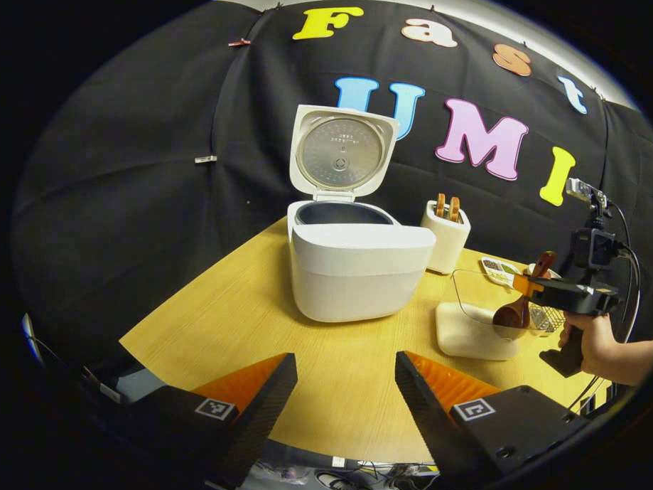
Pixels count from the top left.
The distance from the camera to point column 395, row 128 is 17.2 inches.
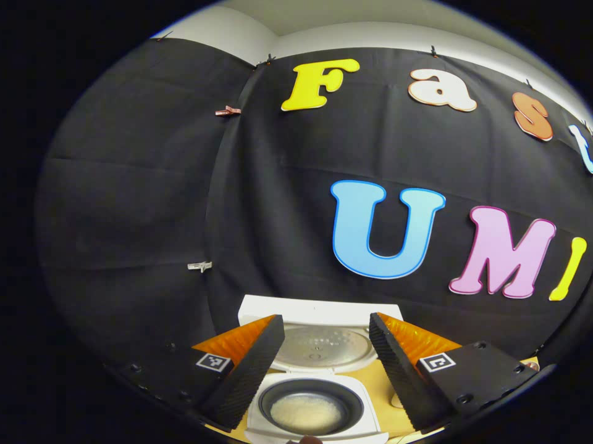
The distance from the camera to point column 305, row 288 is 23.6 inches.
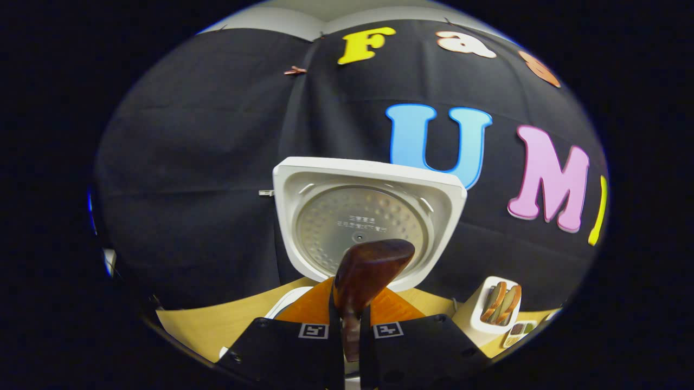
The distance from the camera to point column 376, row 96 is 19.7 inches.
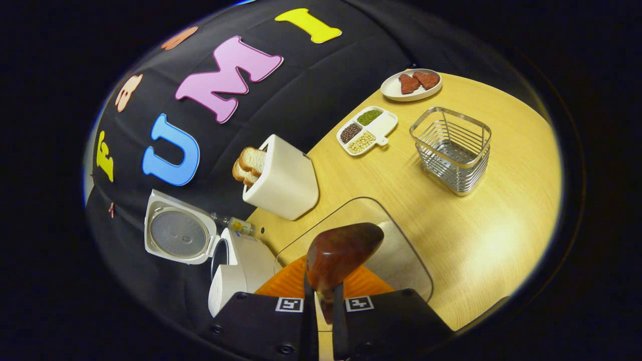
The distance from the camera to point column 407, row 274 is 6.9 inches.
